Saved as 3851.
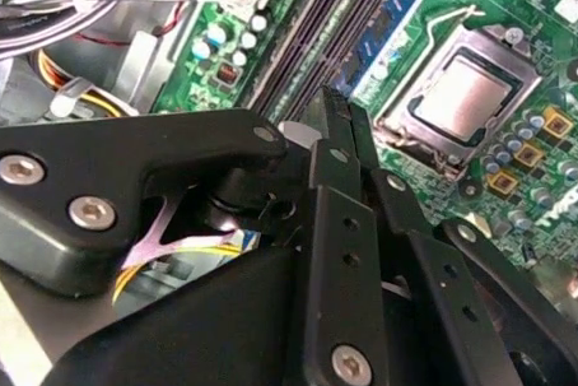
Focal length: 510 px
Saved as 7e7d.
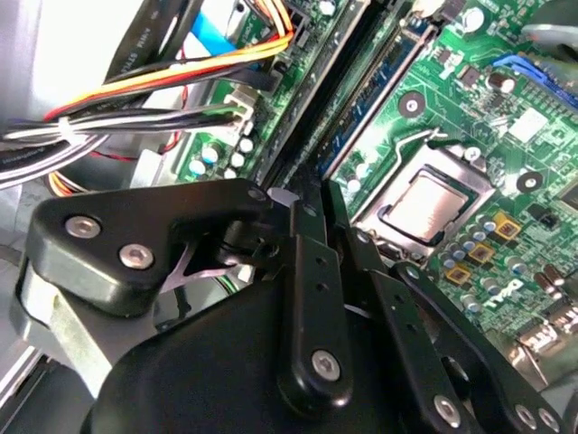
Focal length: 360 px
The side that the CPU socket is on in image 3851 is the right.
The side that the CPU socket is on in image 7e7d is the right.
